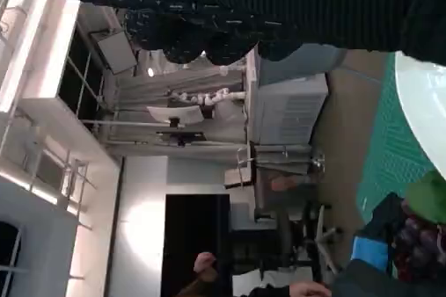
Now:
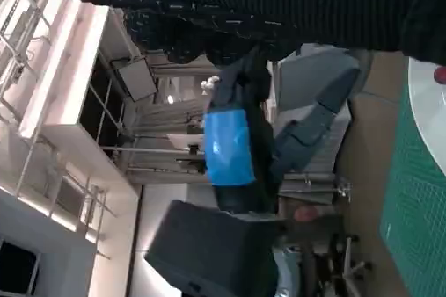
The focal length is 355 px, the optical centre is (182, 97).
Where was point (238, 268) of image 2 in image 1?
moved
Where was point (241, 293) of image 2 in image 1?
moved
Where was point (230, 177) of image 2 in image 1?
moved
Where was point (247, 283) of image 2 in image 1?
moved
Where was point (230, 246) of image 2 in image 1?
moved
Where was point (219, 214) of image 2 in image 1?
moved
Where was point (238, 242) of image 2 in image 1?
moved
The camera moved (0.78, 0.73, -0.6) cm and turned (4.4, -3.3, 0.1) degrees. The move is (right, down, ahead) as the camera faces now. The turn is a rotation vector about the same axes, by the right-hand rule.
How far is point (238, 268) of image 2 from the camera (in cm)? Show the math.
Match in image 1: it moved, so can't triangulate
Depth by eye ≈ 15.1 cm
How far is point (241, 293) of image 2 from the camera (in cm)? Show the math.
Match in image 1: it moved, so can't triangulate
Depth by eye ≈ 14.7 cm
